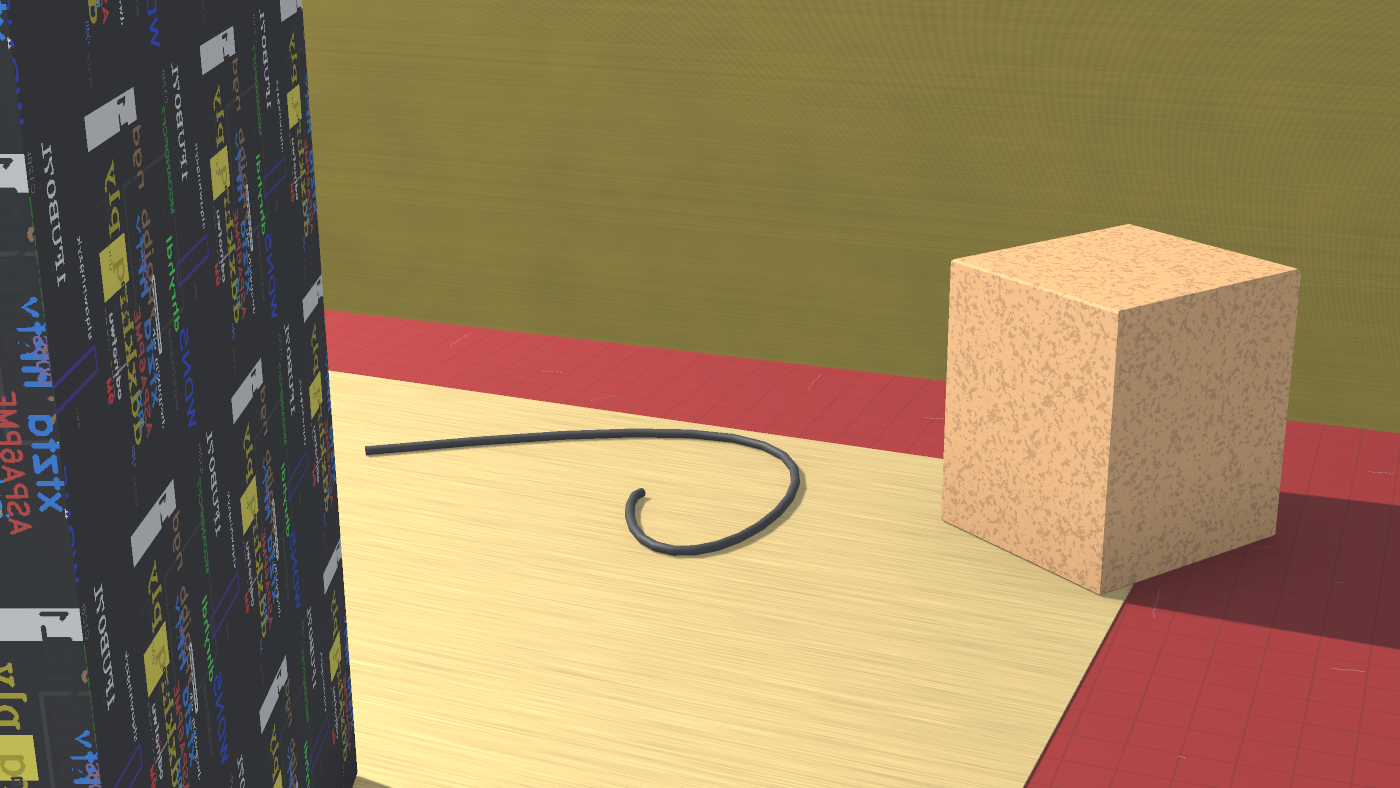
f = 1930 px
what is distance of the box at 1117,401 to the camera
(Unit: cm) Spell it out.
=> sixty-three centimetres
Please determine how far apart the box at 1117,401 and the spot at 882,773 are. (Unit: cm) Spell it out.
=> sixteen centimetres
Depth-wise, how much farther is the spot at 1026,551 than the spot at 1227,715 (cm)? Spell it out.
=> ten centimetres
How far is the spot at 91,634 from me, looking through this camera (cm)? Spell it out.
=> thirty-one centimetres
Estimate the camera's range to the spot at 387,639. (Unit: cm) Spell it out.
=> sixty-two centimetres
